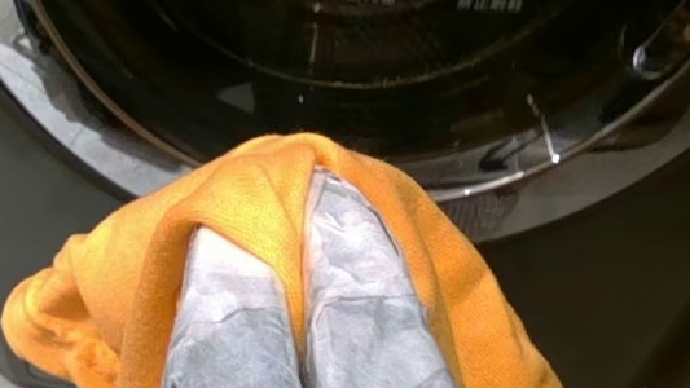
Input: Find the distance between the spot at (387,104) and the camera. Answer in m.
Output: 0.574 m from the camera.
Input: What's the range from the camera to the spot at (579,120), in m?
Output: 0.585 m.
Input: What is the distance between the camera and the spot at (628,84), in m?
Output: Approximately 0.573 m.
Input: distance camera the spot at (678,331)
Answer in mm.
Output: The spot at (678,331) sits about 794 mm away.
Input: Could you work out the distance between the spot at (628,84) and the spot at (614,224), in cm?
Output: approx 13.1 cm
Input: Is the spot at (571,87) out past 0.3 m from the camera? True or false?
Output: True.
